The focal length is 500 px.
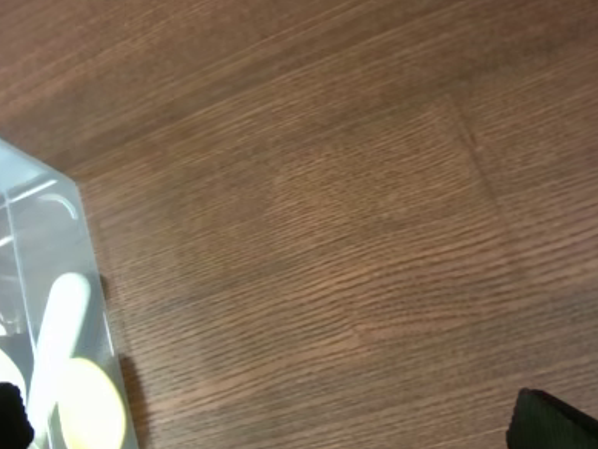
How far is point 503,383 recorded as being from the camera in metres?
0.208

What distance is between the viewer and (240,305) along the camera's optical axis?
240 millimetres

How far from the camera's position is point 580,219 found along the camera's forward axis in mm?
216

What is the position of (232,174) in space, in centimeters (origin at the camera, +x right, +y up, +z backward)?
(-3.5, 2.6, -25.7)

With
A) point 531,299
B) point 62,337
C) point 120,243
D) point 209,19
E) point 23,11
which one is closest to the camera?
point 531,299

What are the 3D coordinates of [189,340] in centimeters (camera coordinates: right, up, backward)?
(-5.4, -5.7, -24.1)

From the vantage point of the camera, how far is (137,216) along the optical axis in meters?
0.264

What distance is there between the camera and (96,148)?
0.281 meters

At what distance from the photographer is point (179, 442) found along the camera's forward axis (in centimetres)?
23.1

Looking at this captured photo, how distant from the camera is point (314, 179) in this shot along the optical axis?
247 millimetres

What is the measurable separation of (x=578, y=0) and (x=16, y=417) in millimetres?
275

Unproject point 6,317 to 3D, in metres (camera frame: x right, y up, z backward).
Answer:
(-0.161, -0.051, -0.263)

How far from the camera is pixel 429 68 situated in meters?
0.247

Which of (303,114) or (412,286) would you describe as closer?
(412,286)

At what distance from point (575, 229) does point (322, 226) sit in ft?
0.354

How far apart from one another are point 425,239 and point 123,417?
162 mm

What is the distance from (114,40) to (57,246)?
0.129 metres

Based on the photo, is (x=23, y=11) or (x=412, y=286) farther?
(x=23, y=11)

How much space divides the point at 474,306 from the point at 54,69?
0.276 m

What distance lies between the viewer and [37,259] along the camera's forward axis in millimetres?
268

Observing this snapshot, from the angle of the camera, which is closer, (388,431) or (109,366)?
(388,431)

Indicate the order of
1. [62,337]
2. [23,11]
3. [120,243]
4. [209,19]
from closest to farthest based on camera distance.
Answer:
1. [62,337]
2. [120,243]
3. [209,19]
4. [23,11]

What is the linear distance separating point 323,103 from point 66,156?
153 millimetres
